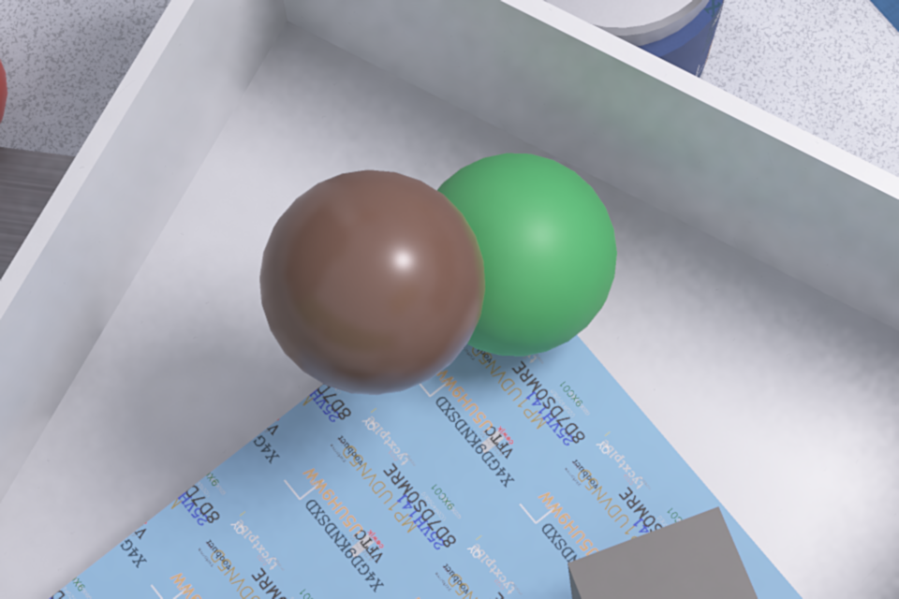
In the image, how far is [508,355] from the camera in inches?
32.07

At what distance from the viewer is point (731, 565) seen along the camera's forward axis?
0.769 m

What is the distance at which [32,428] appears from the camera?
0.846 meters

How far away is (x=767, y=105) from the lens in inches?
35.34

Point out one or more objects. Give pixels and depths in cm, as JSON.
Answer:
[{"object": "ball", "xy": [372, 282], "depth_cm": 73.3}]

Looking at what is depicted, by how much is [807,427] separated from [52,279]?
267 mm

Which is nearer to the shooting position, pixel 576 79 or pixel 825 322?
pixel 576 79

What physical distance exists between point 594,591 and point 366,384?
0.317 ft

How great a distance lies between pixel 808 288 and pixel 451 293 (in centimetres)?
18.4

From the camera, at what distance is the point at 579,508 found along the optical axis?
2.718 feet

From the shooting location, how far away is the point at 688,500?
82.9 cm

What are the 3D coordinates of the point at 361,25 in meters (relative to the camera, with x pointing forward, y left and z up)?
(0.867, 0.031, 0.095)

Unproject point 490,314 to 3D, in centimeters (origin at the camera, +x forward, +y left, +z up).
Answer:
(79.1, -1.3, -0.5)

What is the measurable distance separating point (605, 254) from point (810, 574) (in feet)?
0.458

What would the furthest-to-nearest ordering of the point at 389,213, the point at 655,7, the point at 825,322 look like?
the point at 825,322 → the point at 655,7 → the point at 389,213

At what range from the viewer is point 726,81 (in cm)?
90.0

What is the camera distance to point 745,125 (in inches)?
30.35

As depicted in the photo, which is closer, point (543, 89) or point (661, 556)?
point (661, 556)
